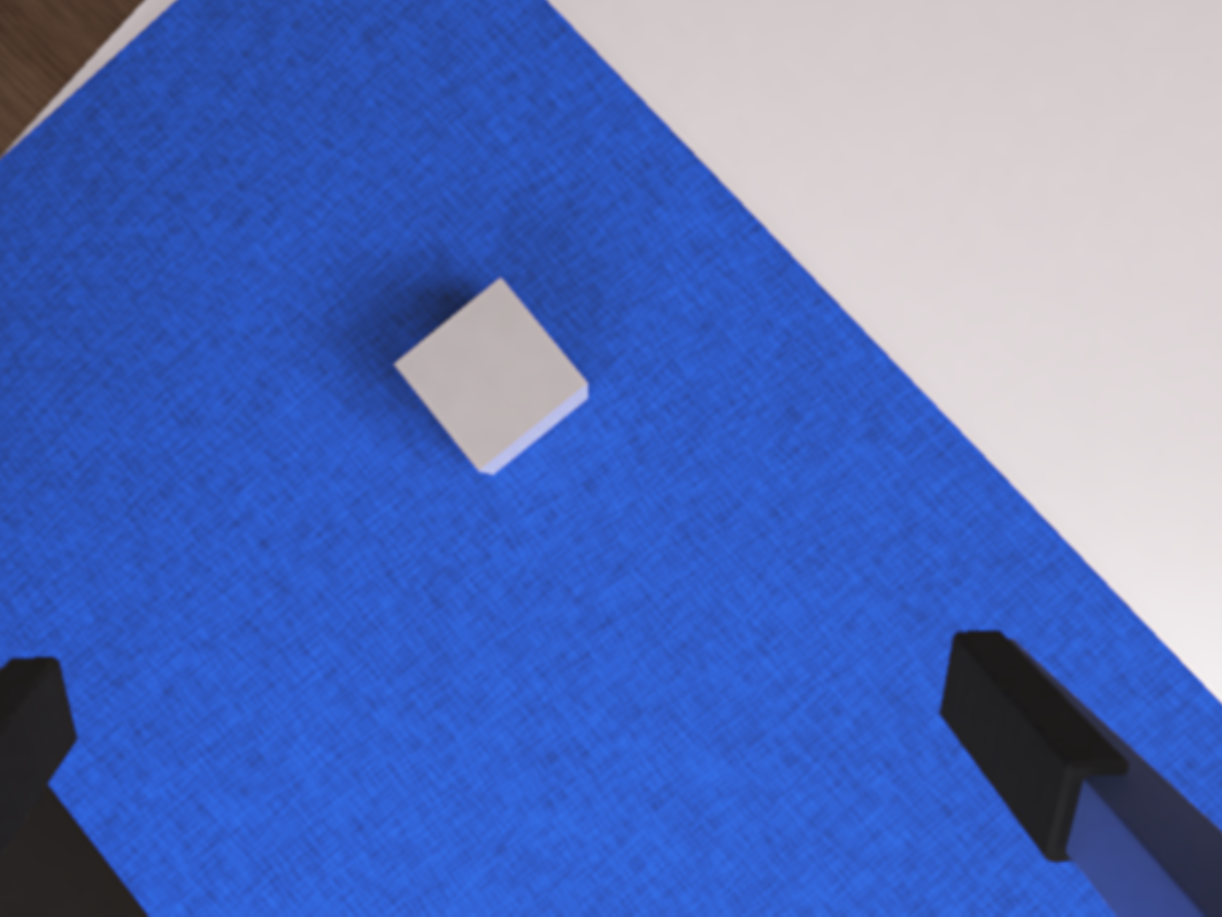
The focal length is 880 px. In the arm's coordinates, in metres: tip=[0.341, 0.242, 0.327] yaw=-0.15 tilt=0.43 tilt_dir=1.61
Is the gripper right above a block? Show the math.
Block: pixel (493, 378)
Going straight down, the gripper lands at: (563, 546)
Error right in the image ≈ -0.025 m
Error up in the image ≈ 0.071 m
Image right, in the arm's axes = (cos(yaw), sin(yaw)) = (cos(-0.15), sin(-0.15)) = (0.989, -0.149)
Image up, in the arm's axes = (-sin(yaw), cos(yaw)) = (0.149, 0.989)
Move = error right * image right + error up * image up = -0.025 * (0.989, -0.149) + 0.071 * (0.149, 0.989) = (-0.014, 0.074) m
New position = tip + move = (0.341, 0.242) + (-0.014, 0.074) = (0.327, 0.316) m
Length of the move = sqrt((-0.014)^2 + 0.074^2) = 0.075 m
Lined up (within 0.02 m)? 0.075 >= 0.02, so no
